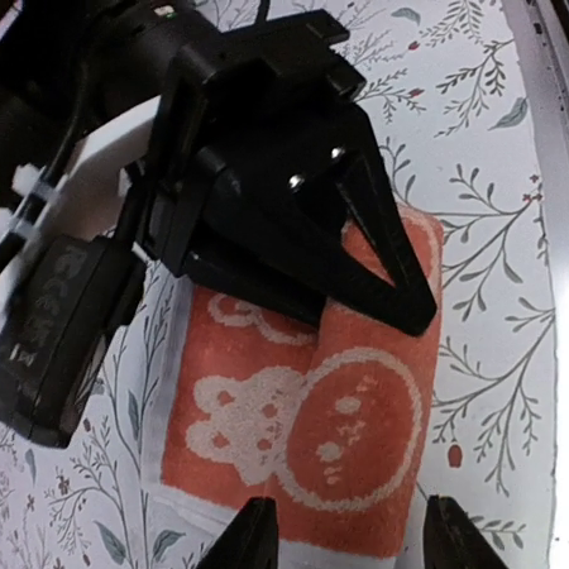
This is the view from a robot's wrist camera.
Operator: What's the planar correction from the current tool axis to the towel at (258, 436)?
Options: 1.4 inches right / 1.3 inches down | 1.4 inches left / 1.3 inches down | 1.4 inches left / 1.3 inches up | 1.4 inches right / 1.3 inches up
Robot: 1.4 inches left / 1.3 inches down
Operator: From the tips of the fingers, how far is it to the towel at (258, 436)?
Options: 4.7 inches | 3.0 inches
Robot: 3.0 inches
